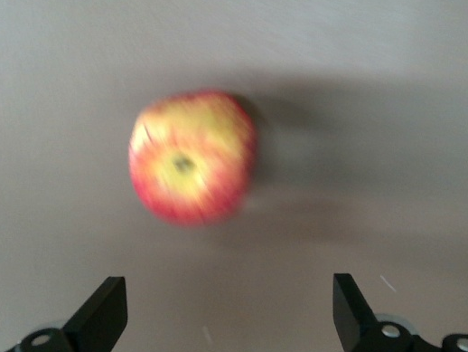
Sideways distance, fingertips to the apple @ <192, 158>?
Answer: 0.7 inches to the left, more or less.
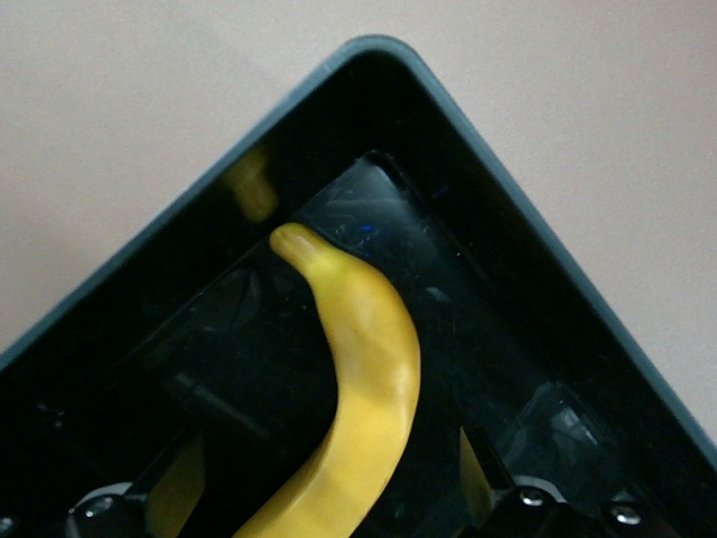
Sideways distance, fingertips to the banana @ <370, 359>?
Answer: 0.5 inches to the right, more or less.
